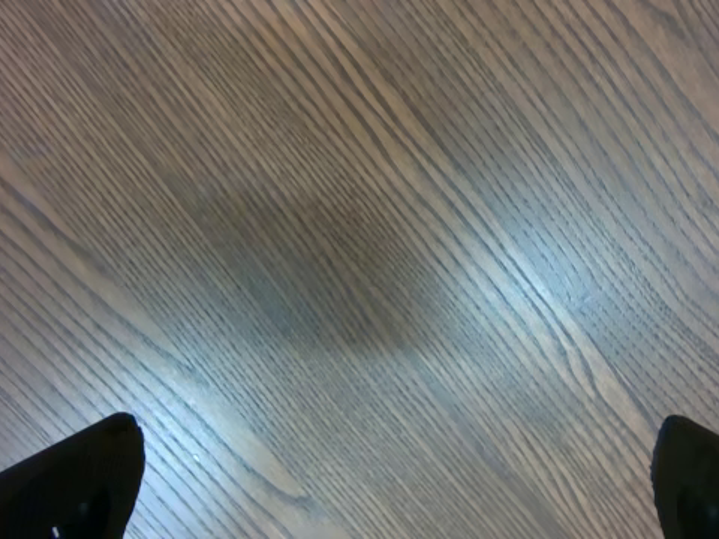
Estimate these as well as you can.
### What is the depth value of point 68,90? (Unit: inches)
9.1

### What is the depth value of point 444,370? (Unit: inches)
9.4

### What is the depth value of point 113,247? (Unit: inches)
9.4

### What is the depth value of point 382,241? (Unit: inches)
9.2

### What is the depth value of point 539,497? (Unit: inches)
9.6

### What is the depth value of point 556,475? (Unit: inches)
9.6

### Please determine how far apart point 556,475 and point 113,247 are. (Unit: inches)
9.8

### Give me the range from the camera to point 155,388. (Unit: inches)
9.7

